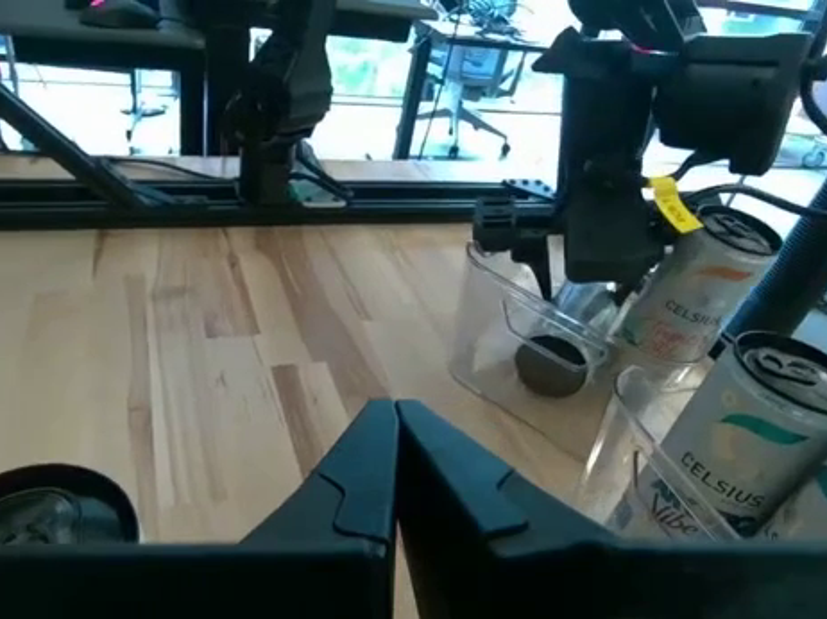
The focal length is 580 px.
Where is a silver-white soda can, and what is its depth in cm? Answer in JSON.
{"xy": [777, 403], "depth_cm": 23.8}
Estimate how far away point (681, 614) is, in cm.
3.6
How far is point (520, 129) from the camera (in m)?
3.529
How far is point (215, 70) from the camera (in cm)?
100.7
